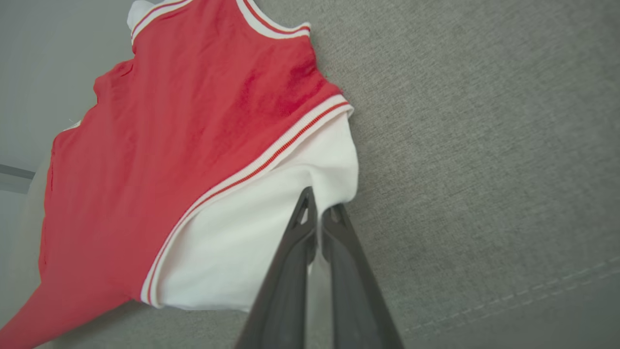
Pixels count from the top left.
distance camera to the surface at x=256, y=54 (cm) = 17.8
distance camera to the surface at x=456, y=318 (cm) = 10.2
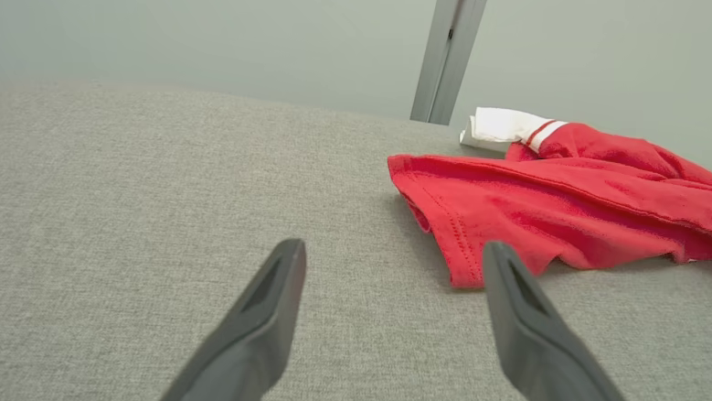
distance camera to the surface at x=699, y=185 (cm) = 31.7
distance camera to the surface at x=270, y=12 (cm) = 71.5
